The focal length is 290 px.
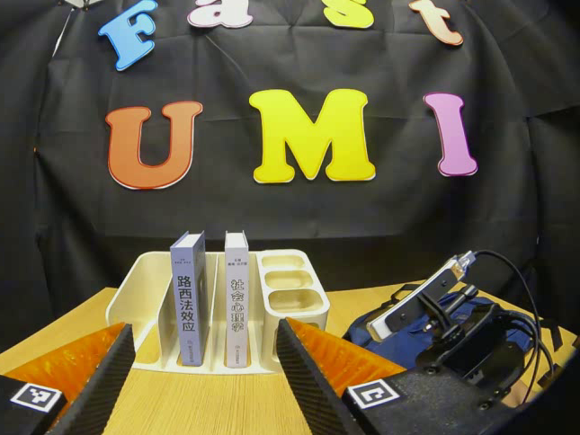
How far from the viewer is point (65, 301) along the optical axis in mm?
676

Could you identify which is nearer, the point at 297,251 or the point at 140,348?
the point at 140,348

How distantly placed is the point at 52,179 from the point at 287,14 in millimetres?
956

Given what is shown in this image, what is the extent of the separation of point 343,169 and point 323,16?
568 millimetres

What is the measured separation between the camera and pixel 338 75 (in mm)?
712

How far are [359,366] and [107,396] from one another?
103 millimetres

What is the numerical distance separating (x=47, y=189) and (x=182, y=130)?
0.485 m

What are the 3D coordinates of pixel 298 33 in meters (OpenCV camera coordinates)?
(0.075, -0.614, 0.695)

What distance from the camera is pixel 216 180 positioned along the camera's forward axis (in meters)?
0.709

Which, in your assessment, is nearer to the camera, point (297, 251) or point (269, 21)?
point (297, 251)

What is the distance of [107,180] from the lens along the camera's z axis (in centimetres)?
66.9

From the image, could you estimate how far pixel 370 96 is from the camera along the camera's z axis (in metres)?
0.718

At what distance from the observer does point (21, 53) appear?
0.464 metres

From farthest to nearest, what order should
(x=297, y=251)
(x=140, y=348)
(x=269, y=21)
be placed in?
1. (x=269, y=21)
2. (x=297, y=251)
3. (x=140, y=348)

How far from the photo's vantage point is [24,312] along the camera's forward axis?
0.543 meters

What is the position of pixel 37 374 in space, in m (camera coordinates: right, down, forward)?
(-0.085, 0.071, 0.058)

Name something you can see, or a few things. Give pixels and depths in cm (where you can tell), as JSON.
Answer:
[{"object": "grey-blue book", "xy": [188, 298], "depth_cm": 35.7}, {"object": "cream bookshelf", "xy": [147, 301], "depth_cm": 48.8}, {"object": "paler grey book", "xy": [236, 301], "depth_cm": 36.5}, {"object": "blue schoolbag", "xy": [394, 345]}]

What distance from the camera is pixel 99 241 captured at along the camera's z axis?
68.3 centimetres
